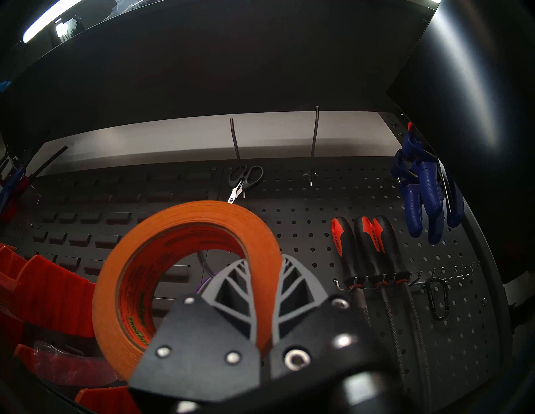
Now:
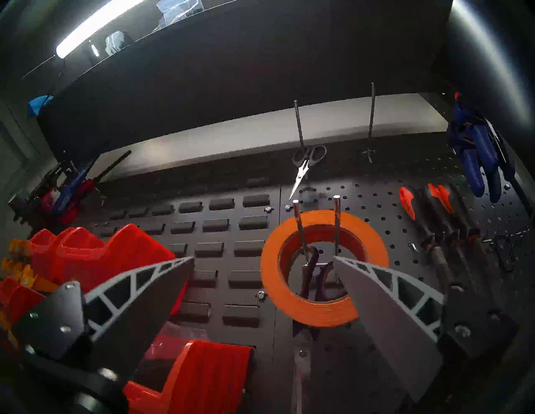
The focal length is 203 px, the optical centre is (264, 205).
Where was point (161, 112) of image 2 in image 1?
[105, 104]
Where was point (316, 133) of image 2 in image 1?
[269, 141]
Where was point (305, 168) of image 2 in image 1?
[239, 190]
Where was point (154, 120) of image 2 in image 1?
[97, 111]
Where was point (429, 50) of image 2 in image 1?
[393, 69]
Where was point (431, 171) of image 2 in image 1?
[370, 200]
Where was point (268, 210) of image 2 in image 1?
hidden
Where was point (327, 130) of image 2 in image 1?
[281, 138]
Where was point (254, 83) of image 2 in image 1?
[204, 84]
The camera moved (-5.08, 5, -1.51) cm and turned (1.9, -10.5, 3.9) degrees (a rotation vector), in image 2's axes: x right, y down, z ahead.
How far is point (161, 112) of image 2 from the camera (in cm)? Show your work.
In image 1: (105, 104)
Lens distortion: too large to triangulate
Estimated depth ≈ 61.5 cm
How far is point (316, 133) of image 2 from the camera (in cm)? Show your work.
In image 1: (269, 141)
Lens distortion: small
Corrected for the turn = (269, 141) rotated by (-1.9, 10.5, -3.9) degrees = (302, 146)
Shift in x = 302 − 316 = -14 px
Pixels from centre = 302 − 264 = 38 px
Depth = (focal length × move right − pixels from centre × move ahead) ÷ shift = (203 × (-5.08) − 38 × (-1.51)) ÷ (-14) = (-1031.24 − (-57.38)) ÷ (-14) = -973.86 ÷ (-14) = 69.6 cm
